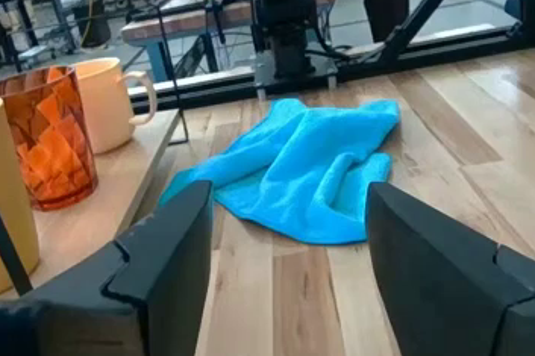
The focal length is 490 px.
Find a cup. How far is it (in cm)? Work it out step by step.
Pixel: (109, 121)
Endpoints: (111, 58), (127, 141)
Apparent span = √((127 − 111)² + (141 − 58)²) = 85 px
Physical span ≈ 9.5 cm
Depth = focal length × physical span ÷ apparent span = 490 × 9.5 ÷ 85 = 54.8 cm
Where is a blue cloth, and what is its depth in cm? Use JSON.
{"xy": [291, 176], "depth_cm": 47.7}
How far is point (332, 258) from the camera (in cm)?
37.8
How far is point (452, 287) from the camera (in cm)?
6.8
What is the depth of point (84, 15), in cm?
470.1
